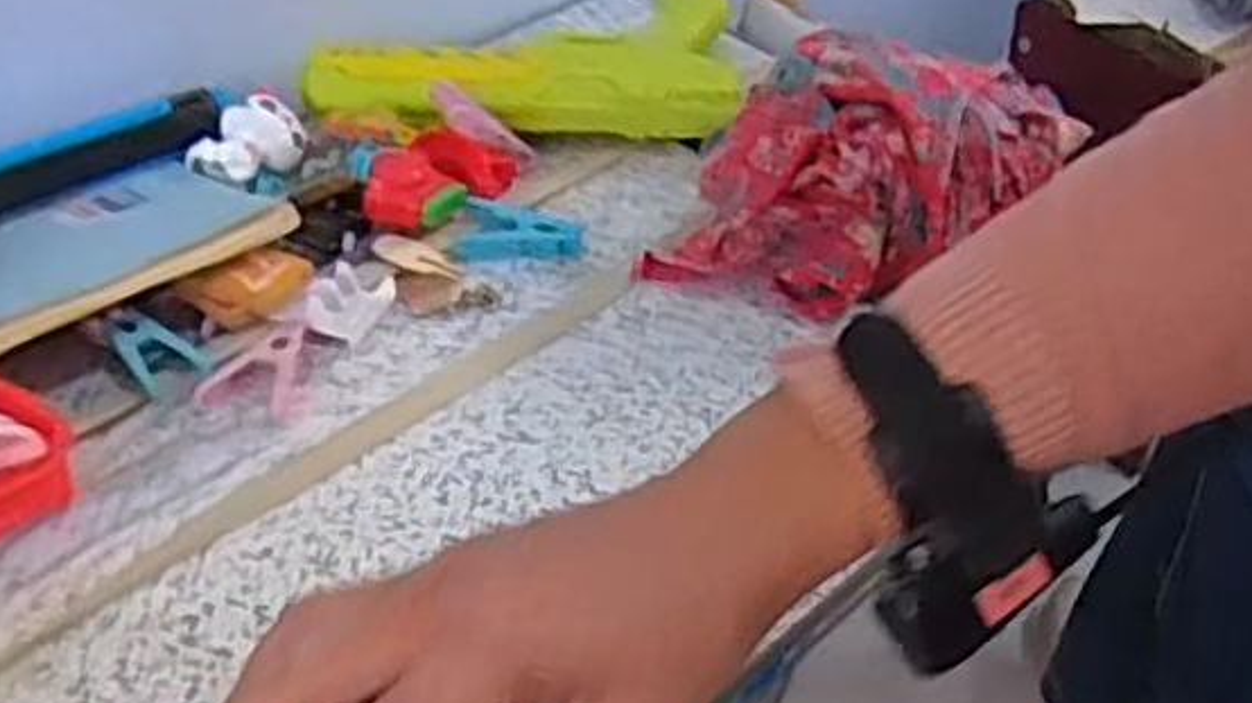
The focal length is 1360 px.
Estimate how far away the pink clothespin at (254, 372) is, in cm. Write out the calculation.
Edges: (195, 387), (302, 387)
Real span ≈ 4.2 cm
Span in pixels = 302 - 195 = 107 px
Distance from the camera = focal length × real span / span in pixels = 1360 × 4.2 / 107 = 53.4 cm
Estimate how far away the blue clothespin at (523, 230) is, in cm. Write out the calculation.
Edges: (446, 235), (584, 231)
Real span ≈ 6.2 cm
Span in pixels = √((584 - 446)² + (235 - 231)²) = 138 px
Distance from the camera = focal length × real span / span in pixels = 1360 × 6.2 / 138 = 61.1 cm
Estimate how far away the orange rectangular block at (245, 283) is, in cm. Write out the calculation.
Edges: (195, 313), (313, 264)
Real span ≈ 5.1 cm
Span in pixels = √((313 - 195)² + (313 - 264)²) = 128 px
Distance from the camera = focal length × real span / span in pixels = 1360 × 5.1 / 128 = 54.2 cm
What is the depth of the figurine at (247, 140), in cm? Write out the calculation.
Edges: (286, 101), (221, 182)
Real span ≈ 4.6 cm
Span in pixels = √((286 - 221)² + (182 - 101)²) = 104 px
Distance from the camera = focal length × real span / span in pixels = 1360 × 4.6 / 104 = 60.2 cm
